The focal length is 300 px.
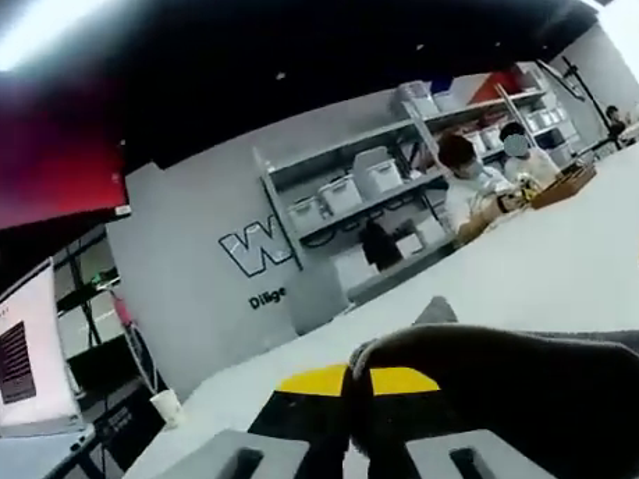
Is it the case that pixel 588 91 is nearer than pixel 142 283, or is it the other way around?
pixel 588 91

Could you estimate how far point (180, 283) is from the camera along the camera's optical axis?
2674 mm

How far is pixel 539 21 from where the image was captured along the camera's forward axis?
93.59 inches

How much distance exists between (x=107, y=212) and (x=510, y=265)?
0.830 meters

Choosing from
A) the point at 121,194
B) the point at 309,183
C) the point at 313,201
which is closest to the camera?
the point at 121,194

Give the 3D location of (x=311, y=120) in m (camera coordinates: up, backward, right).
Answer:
(1.348, -3.173, -0.117)

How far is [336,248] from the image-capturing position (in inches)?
117.08

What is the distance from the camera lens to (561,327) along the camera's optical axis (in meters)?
0.246

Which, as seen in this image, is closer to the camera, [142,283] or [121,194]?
[121,194]

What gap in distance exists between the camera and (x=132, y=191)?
2.756 meters

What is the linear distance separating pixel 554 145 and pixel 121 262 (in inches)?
212.32

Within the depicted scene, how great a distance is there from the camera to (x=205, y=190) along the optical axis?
116.00 inches

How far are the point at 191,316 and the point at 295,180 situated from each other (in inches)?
66.14

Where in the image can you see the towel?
(571, 401)

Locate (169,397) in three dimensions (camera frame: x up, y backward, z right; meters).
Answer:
(-0.370, -0.562, -0.367)

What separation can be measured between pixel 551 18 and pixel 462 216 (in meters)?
3.985

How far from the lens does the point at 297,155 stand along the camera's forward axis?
10.146 feet

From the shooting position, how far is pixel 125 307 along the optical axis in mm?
2465
